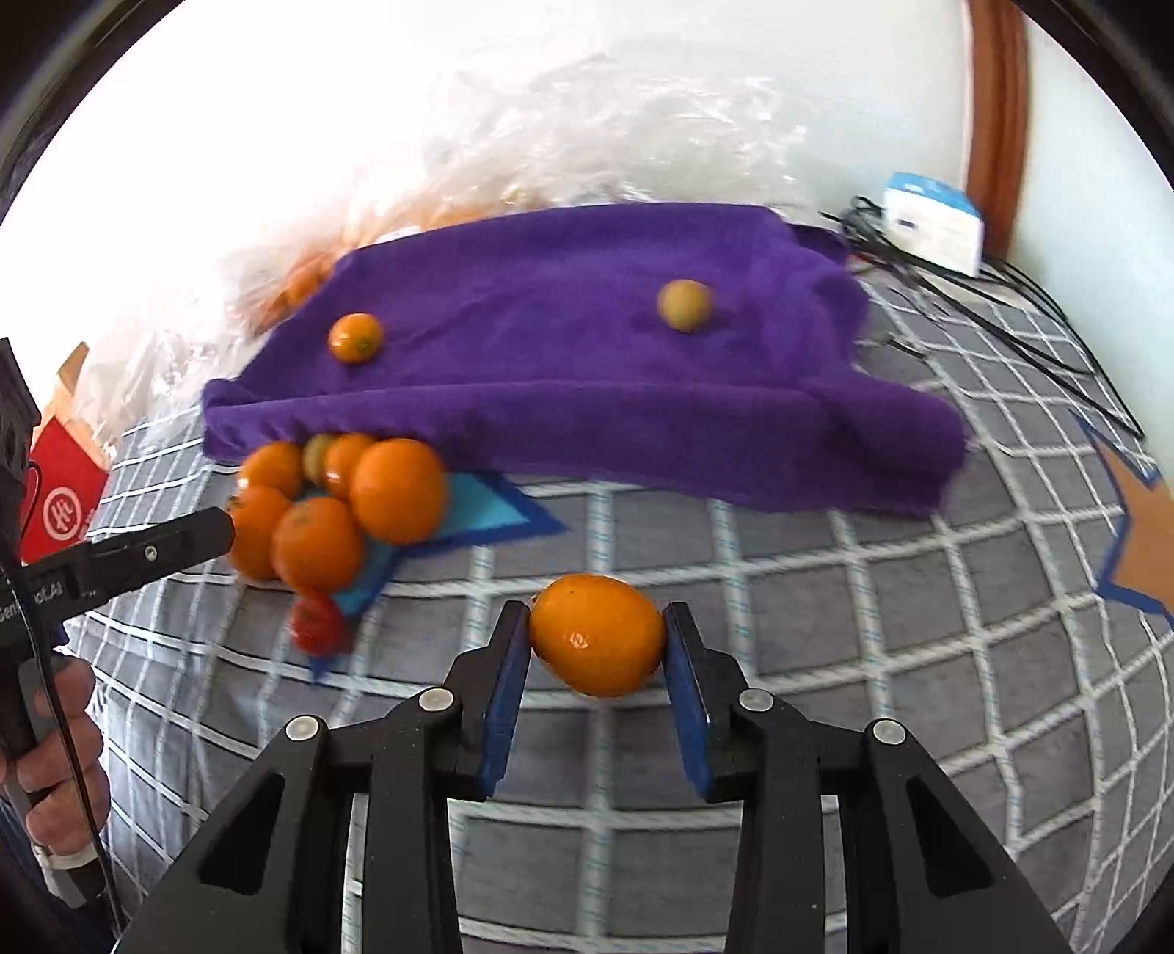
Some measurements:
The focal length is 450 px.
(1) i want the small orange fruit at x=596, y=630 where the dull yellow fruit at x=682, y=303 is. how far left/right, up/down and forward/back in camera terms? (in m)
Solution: right 0.041 metres, up 0.124 metres, forward 0.096 metres
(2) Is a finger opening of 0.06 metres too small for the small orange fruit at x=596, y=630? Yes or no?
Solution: no
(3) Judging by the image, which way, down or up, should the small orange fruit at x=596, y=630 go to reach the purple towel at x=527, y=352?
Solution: up
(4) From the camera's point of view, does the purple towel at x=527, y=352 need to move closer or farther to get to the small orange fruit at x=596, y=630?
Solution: closer
